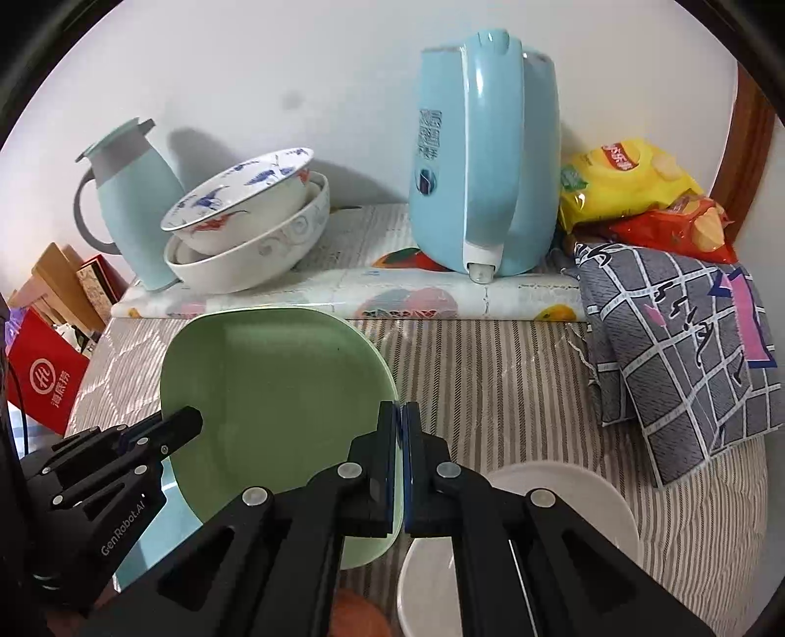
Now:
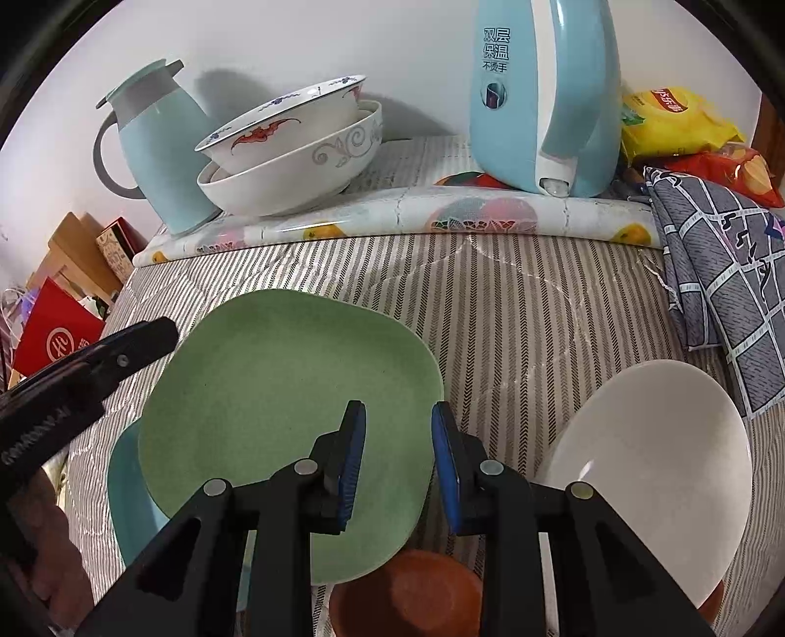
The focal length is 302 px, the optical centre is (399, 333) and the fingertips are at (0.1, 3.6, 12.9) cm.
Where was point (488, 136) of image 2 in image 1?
[422, 220]
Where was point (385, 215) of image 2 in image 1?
[321, 304]
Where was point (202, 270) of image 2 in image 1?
[172, 333]
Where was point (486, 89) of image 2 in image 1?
[420, 174]
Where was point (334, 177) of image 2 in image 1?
[280, 264]
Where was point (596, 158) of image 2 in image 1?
[524, 239]
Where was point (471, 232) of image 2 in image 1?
[398, 318]
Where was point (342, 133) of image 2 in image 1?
[285, 225]
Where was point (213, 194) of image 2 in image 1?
[178, 273]
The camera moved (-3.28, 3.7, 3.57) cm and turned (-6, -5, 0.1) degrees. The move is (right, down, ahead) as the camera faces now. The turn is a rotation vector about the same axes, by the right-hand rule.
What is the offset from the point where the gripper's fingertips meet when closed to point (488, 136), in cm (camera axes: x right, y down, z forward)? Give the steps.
Match in image 1: (422, 220)
Lens distortion: too large to triangulate
Depth by eye: about 20.5 cm
Right of the camera: about 7.5 cm
Down from the camera: about -16.5 cm
From the fingertips = (right, down, depth) - fingertips = (7.5, -16.5, 20.5) - (0.1, 3.6, 12.9) = (7.4, -20.1, 7.6) cm
Between the fingers? no
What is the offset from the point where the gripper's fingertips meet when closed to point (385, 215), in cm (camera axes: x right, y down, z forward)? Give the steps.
Match in image 1: (321, 304)
Lens distortion: too large to triangulate
Depth by eye: about 21.2 cm
Right of the camera: about -1.0 cm
Down from the camera: about -8.8 cm
From the fingertips = (right, down, depth) - fingertips = (-1.0, -8.8, 21.2) - (0.1, 3.6, 12.9) = (-1.1, -12.4, 8.3) cm
Between the fingers? no
